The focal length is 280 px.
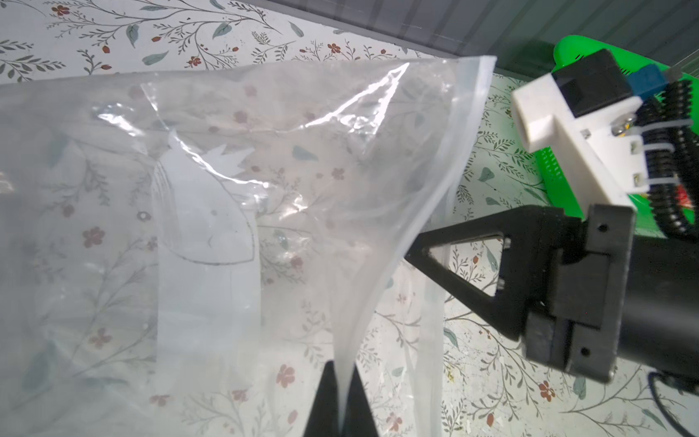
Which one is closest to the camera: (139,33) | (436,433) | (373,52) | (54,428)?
(54,428)

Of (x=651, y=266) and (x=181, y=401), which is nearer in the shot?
(x=651, y=266)

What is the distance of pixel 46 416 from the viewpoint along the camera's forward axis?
18.4cm

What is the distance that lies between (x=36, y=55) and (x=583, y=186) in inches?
18.64

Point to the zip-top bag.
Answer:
(199,226)

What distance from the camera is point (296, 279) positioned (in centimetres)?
26.5

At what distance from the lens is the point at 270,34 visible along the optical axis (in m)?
0.370

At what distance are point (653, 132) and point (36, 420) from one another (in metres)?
0.409

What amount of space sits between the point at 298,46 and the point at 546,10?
396 mm

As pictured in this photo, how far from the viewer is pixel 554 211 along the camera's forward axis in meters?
0.146

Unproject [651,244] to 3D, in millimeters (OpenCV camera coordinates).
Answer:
(137, 11, 132)

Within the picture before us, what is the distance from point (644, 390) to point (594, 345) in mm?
370

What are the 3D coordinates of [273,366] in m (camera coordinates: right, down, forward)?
(-0.065, 0.118, 0.234)

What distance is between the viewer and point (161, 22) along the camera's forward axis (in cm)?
32.5

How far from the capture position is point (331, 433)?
64 mm

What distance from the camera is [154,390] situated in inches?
8.12

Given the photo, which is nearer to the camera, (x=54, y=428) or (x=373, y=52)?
(x=54, y=428)

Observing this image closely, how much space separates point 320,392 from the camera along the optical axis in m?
0.077
